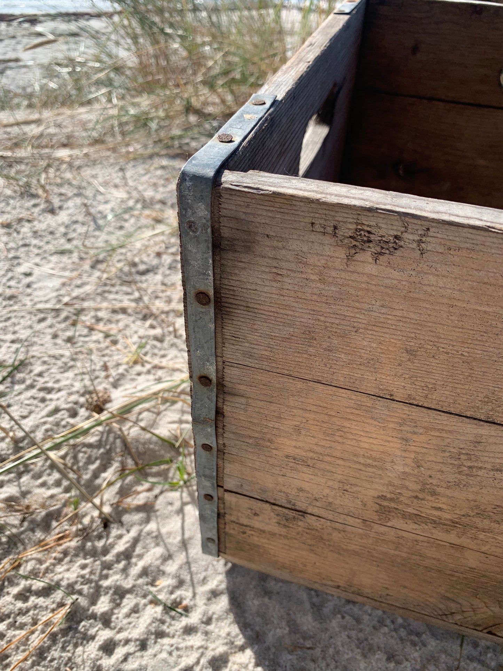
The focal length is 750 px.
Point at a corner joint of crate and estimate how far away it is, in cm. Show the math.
Position in the image: (201, 297)
Opposite edges: (204, 552), (251, 96)
Span in pixels = sqrt((251 - 204)^2 + (552 - 96)^2) = 458 px
Real span ≈ 27.0 cm
Distance from the camera = focal length * real span / span in pixels = 750 * 27.0 / 458 = 44.2 cm
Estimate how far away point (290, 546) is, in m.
0.585
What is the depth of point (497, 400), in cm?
42.8
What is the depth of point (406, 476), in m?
0.488
